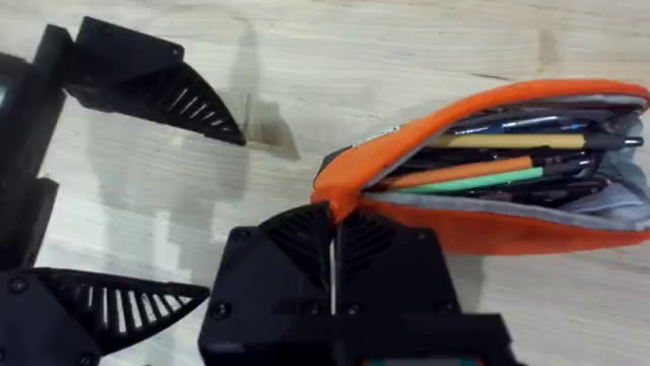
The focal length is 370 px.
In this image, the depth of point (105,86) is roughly 20.3 cm.
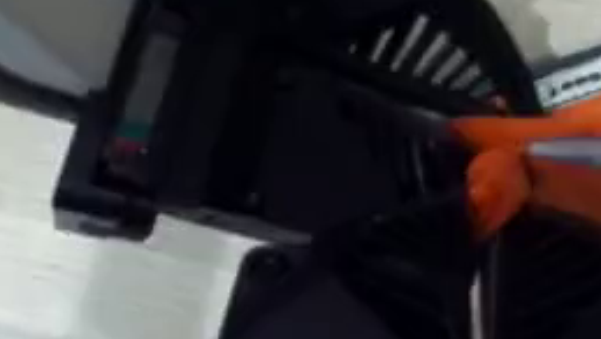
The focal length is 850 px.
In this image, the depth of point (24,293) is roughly 39.8 cm.
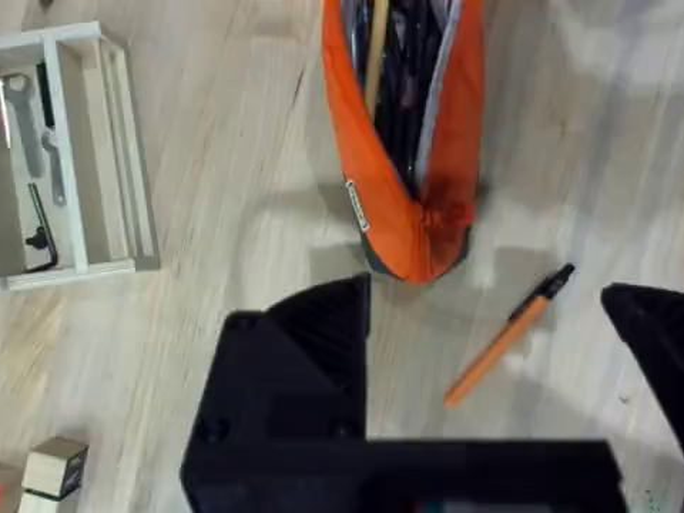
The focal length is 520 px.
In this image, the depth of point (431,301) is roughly 41.0 cm.
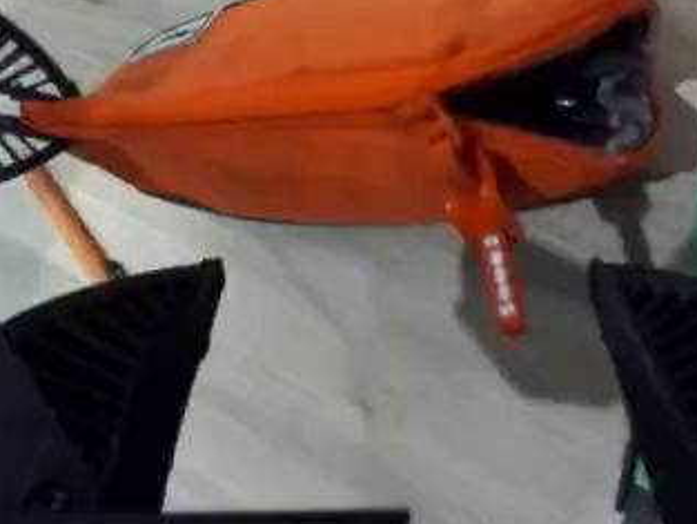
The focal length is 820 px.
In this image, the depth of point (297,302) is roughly 35.3 cm.
